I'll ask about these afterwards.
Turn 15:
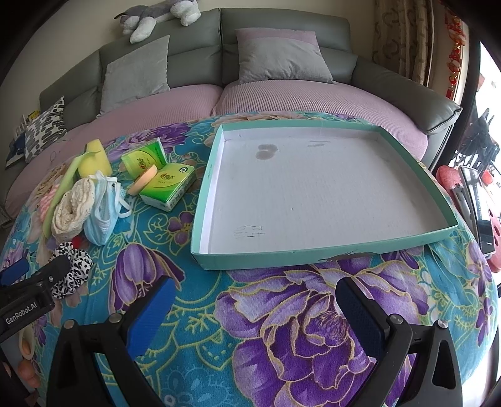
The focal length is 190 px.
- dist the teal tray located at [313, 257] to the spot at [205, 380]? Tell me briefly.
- Roughly 13.0 cm.
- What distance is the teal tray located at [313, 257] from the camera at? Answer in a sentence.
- I'd say 14.5 cm.
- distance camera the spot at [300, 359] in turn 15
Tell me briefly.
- Somewhere near 11.4 cm.
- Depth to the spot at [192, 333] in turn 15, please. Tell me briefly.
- Approximately 12.9 cm.
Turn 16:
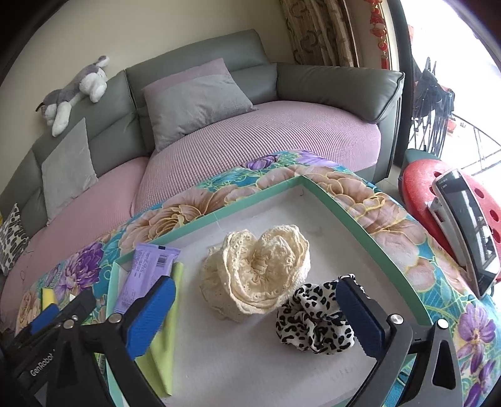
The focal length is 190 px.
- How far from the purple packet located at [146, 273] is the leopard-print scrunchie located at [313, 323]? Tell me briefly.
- Close to 17.9 cm.
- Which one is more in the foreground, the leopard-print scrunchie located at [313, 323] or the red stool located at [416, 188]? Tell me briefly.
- Going with the leopard-print scrunchie.
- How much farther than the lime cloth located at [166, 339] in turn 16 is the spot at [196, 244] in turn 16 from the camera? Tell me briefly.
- Looks like 8.8 cm.
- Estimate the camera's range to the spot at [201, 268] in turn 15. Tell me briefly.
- 16.7 cm.
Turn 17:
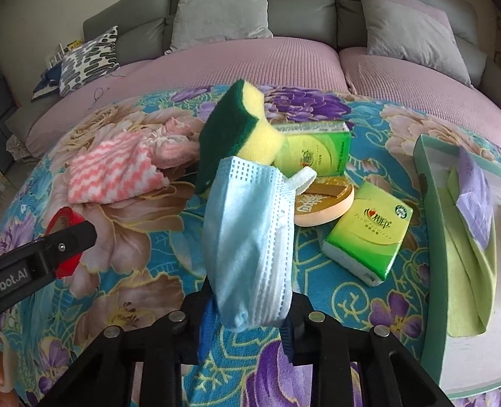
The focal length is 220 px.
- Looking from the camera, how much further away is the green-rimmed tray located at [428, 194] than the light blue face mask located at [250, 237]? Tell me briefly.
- Just about 5.3 cm.
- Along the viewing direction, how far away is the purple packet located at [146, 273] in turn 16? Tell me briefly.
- Approximately 19.0 cm.
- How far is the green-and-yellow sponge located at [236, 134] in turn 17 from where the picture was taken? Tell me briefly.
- Maybe 13.3 cm.
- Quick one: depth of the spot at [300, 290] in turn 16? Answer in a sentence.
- I'd estimate 13.0 cm.
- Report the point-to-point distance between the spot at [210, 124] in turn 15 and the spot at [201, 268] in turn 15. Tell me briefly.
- Roughly 30.0 cm.
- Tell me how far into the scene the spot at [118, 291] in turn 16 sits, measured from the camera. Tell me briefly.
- Somewhere near 19.8 cm.
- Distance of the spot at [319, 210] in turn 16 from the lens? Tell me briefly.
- Roughly 21.9 cm from the viewpoint.
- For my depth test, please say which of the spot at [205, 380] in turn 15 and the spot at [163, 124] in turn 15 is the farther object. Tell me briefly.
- The spot at [163, 124] in turn 15.
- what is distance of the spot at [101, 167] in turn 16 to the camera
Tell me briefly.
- Close to 67.1 cm.
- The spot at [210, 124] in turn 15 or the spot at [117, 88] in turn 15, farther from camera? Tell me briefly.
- The spot at [117, 88] in turn 15.
